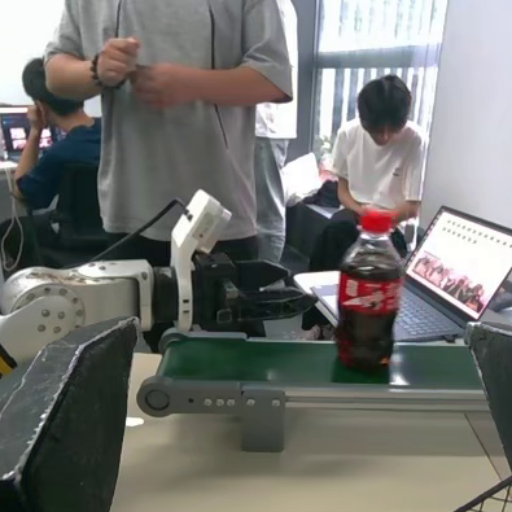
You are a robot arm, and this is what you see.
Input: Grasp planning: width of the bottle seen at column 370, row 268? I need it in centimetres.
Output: about 5.5 cm
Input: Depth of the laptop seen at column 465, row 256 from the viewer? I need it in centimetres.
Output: about 109.3 cm
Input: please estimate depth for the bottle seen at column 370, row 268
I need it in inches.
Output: about 18.1 in
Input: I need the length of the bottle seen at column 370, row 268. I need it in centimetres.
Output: about 15.4 cm
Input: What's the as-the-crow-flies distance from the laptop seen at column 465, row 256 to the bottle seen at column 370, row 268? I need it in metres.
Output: about 0.718 m
